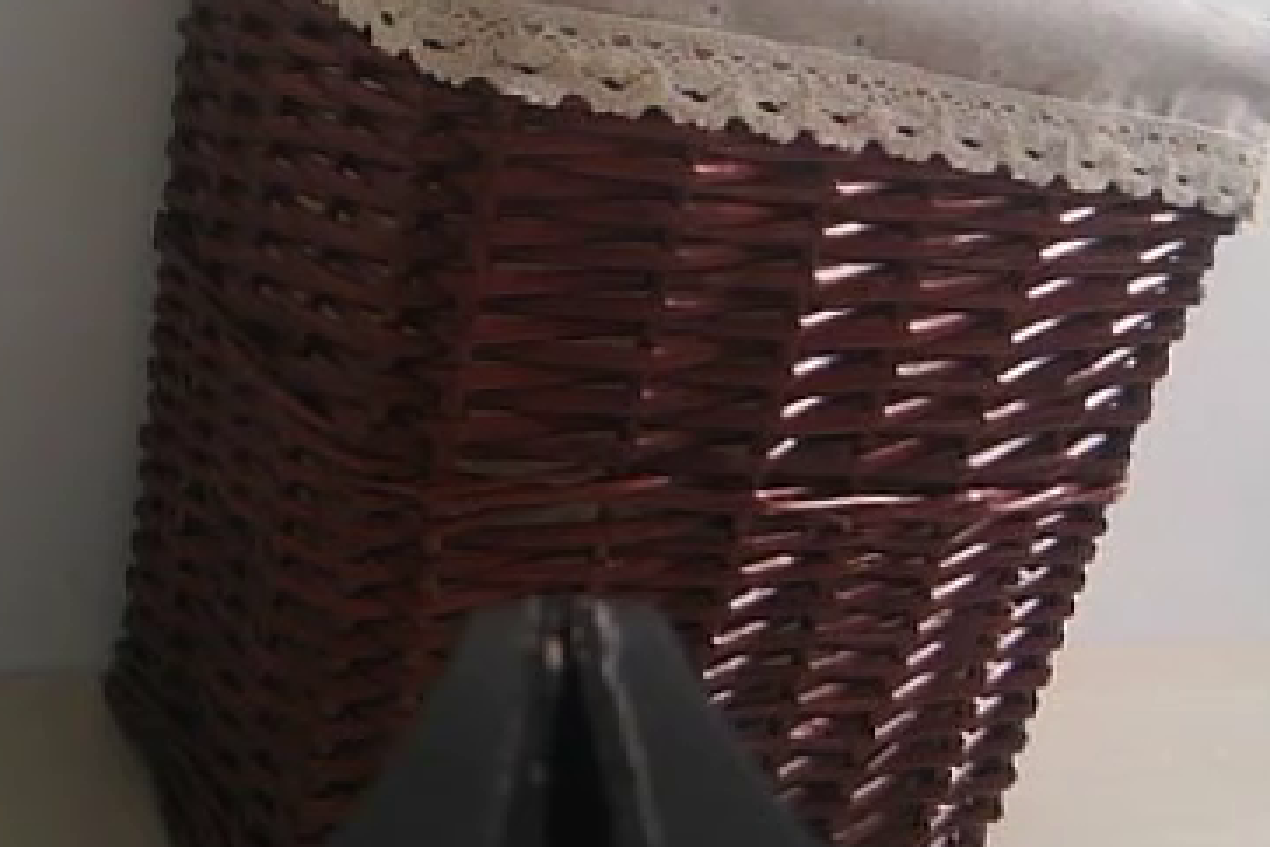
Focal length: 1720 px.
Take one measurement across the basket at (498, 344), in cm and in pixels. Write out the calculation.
Physical size ~ 32.8 cm
Opposite edges: (154, 321), (1051, 657)
Apparent size = sqrt((1051 - 154)**2 + (657 - 321)**2) = 958 px
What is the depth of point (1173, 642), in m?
0.99
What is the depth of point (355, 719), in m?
0.46
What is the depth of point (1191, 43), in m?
0.50
